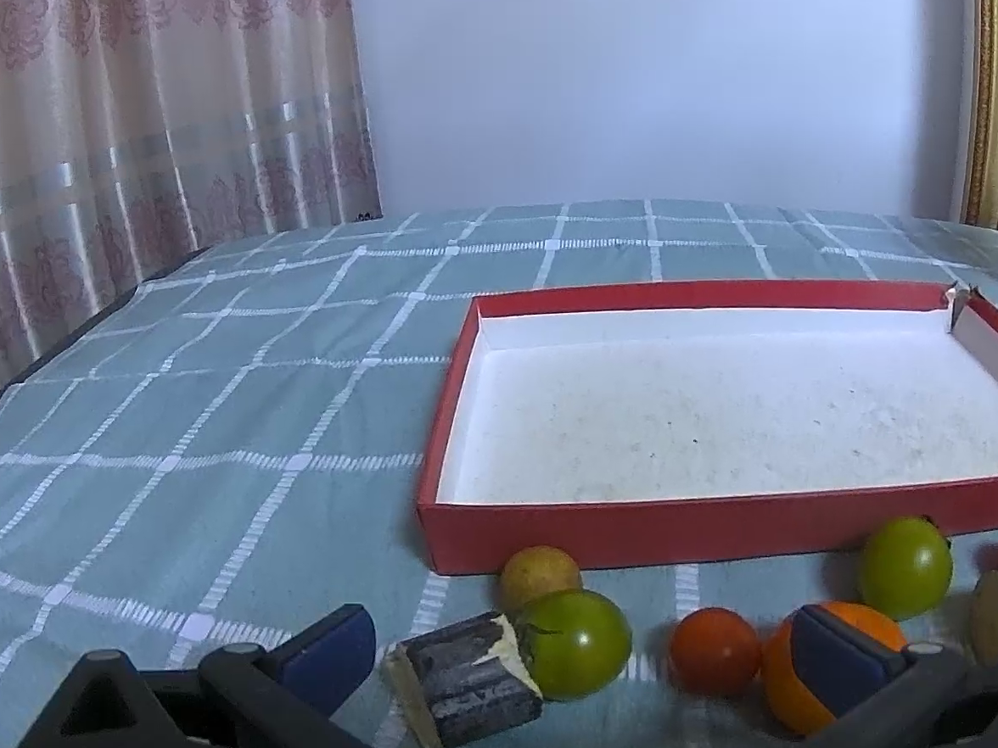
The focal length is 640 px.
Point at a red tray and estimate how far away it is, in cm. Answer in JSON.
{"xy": [772, 519], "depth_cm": 20.9}
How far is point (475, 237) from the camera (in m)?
0.563
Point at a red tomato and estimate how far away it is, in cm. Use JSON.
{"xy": [713, 650], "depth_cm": 17.0}
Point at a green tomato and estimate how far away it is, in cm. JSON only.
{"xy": [577, 642], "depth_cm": 16.5}
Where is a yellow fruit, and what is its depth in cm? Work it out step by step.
Position in the image: (541, 574)
Edge pixels: (499, 586), (573, 561)
Span in pixels = sqrt((573 - 499)^2 + (586 - 561)^2) = 78 px
Real span ≈ 2.5 cm
Distance from the camera = focal length * real span / span in pixels = 640 * 2.5 / 78 = 20.5 cm
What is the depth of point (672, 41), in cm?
94.4
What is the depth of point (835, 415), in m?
0.295
